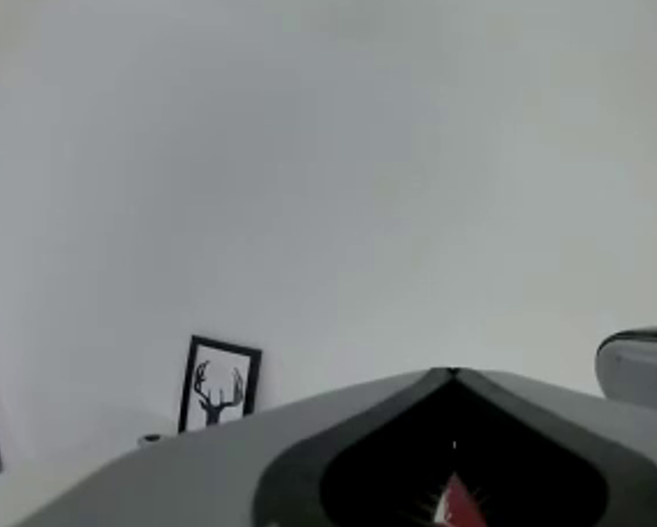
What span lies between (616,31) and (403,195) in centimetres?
61.3

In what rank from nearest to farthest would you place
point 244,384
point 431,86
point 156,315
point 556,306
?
1. point 556,306
2. point 431,86
3. point 244,384
4. point 156,315

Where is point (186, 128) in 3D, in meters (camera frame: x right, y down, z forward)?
(-0.342, -0.296, 0.794)

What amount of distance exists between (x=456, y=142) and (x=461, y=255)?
21.6 cm

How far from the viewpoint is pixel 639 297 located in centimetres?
47.5

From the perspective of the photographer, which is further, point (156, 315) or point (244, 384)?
point (156, 315)

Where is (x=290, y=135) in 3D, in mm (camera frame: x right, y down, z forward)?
(-86, -257, 703)

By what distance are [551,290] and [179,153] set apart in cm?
83.2

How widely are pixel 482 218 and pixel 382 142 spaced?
24.1 centimetres

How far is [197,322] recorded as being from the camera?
0.759 m

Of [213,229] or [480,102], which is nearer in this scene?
[480,102]

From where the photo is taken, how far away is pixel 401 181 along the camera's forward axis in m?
0.626

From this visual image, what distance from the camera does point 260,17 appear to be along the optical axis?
75.0cm

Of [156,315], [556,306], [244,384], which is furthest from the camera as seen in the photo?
[156,315]

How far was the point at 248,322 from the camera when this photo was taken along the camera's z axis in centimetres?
71.9

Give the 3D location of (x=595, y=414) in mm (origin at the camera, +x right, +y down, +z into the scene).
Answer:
(57, 38, 63)

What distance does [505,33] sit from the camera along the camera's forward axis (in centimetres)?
55.6

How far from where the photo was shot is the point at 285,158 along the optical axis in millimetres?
704

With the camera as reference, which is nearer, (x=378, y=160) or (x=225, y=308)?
(x=378, y=160)

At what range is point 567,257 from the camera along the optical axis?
52.2cm

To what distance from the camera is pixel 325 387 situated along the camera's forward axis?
0.664 m

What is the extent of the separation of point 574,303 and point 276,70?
78.0 cm

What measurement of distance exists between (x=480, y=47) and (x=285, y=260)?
0.583 metres
